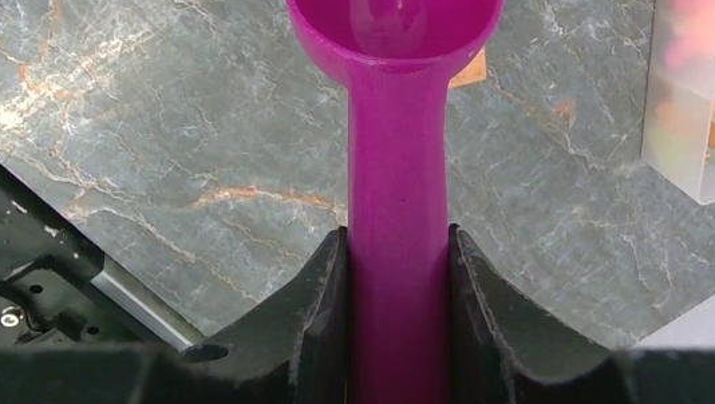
Between the spot at (307, 376) and the spot at (710, 118), which is further from where the shot was taken?
Looks like the spot at (710, 118).
What is the depth value of the spot at (107, 161)? I need it in centimetres.
Estimated at 30.4 centimeters.
How far away does the spot at (149, 149) sit from the point where this was shot? I need it in centimetres.
30.5 centimeters or so.
